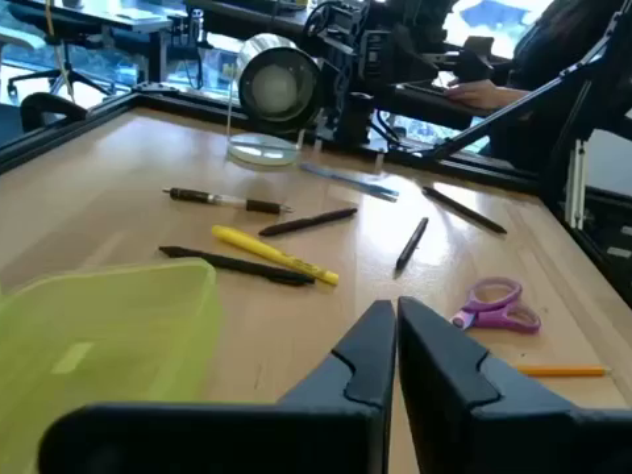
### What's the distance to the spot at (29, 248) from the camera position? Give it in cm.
37.1 centimetres

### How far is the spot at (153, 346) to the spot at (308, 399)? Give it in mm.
275 millimetres

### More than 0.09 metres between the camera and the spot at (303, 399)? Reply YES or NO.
NO

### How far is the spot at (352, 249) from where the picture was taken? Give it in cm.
46.9 centimetres

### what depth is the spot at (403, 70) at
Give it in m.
0.544 metres

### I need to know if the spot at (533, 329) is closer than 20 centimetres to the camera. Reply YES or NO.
NO

